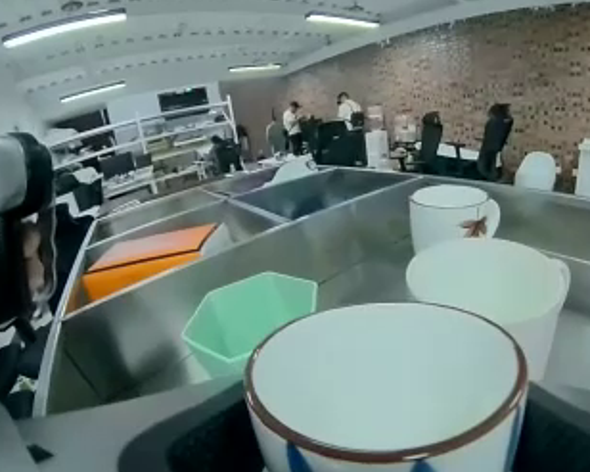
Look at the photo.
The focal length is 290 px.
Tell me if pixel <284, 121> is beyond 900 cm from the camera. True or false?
False.
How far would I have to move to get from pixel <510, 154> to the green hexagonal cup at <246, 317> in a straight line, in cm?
424 cm.
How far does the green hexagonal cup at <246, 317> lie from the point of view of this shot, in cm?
18 cm.
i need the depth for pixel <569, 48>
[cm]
195 cm.
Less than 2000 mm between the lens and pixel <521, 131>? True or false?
False.
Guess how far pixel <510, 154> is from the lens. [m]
3.08 m.
